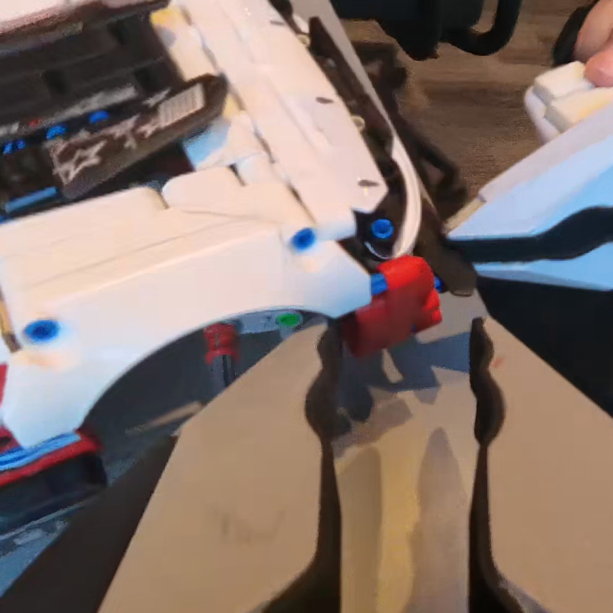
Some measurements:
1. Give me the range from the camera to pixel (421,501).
169 mm
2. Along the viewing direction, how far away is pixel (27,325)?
105 mm
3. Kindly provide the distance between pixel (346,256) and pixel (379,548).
89 mm
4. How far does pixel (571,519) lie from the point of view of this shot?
70 mm
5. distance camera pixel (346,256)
123 mm
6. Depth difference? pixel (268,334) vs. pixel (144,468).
56 mm
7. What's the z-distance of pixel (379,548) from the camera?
159 mm
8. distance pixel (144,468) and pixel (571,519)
63 mm
